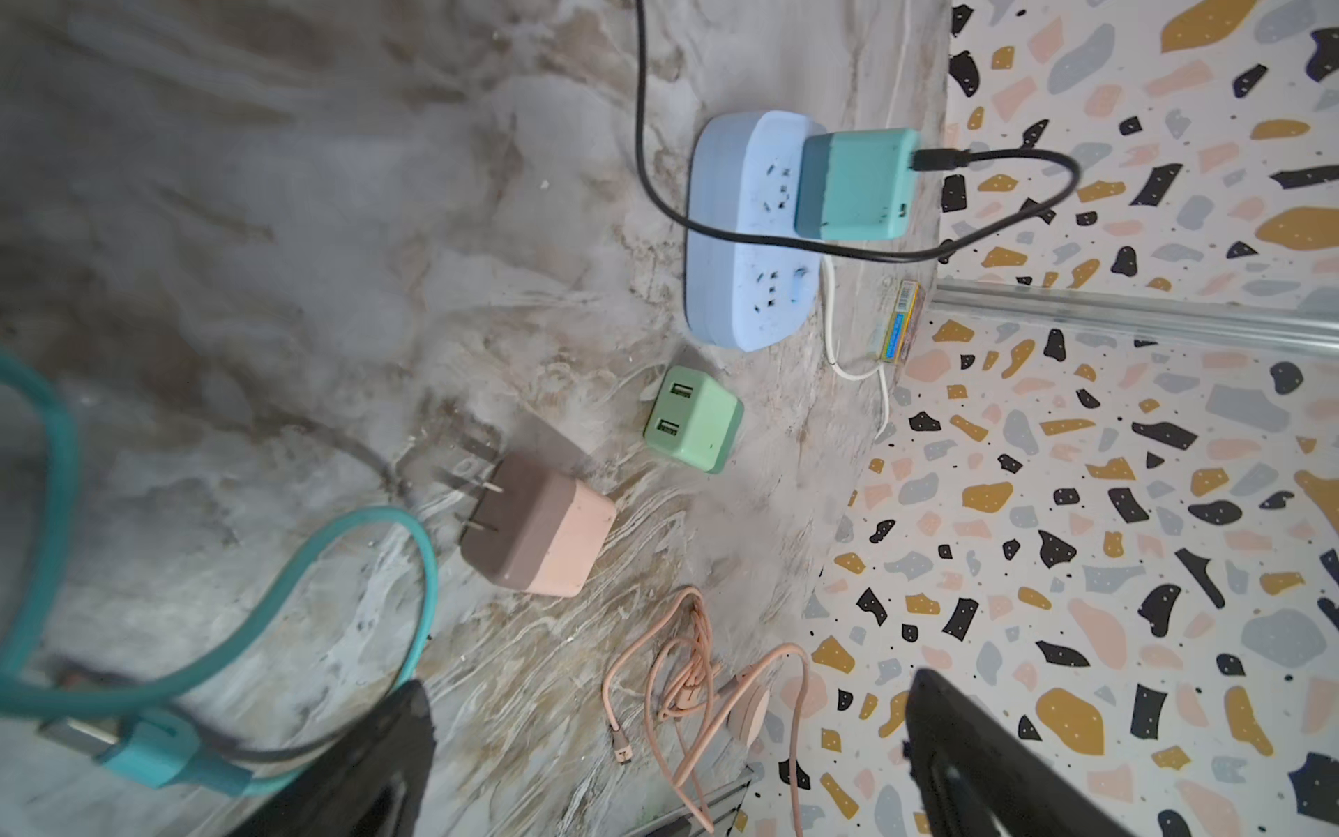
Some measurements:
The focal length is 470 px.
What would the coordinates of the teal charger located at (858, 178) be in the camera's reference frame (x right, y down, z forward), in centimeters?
(8.6, -10.5, 20.5)
